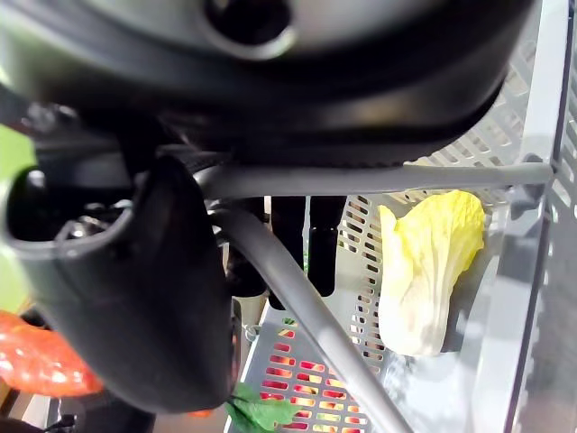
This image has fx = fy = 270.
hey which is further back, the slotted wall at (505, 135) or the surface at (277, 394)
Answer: The farther one is the surface at (277, 394).
